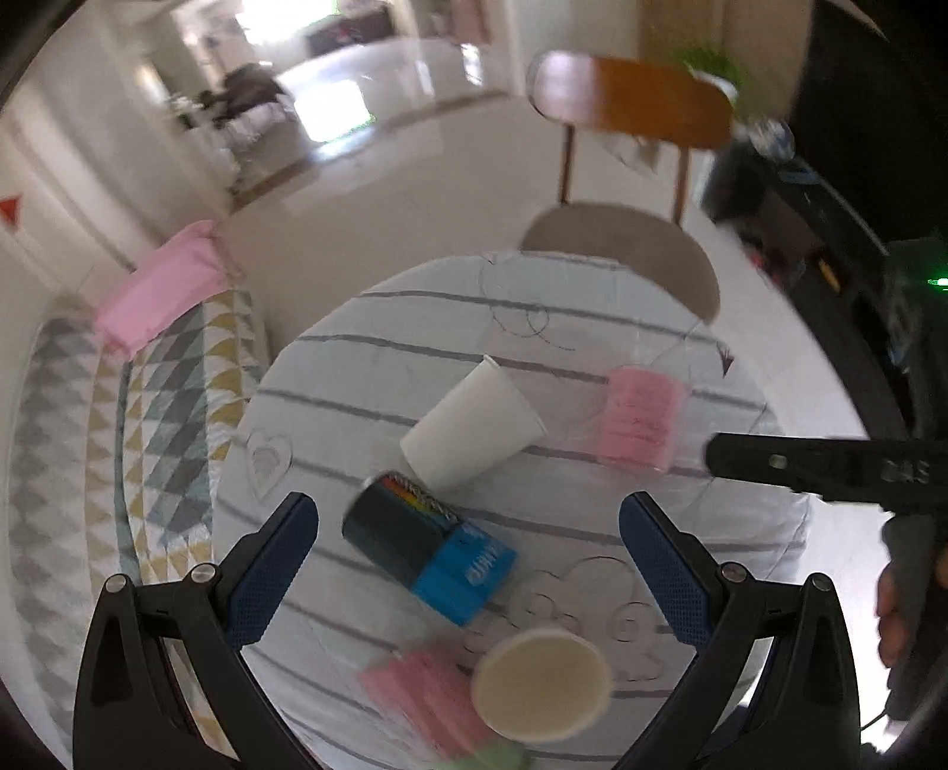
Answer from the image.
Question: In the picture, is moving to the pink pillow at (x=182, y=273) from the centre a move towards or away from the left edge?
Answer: Towards.

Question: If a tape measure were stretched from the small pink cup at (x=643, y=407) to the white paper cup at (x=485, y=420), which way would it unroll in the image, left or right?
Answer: Left.

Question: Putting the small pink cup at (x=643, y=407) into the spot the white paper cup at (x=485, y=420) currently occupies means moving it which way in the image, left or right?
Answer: Left.

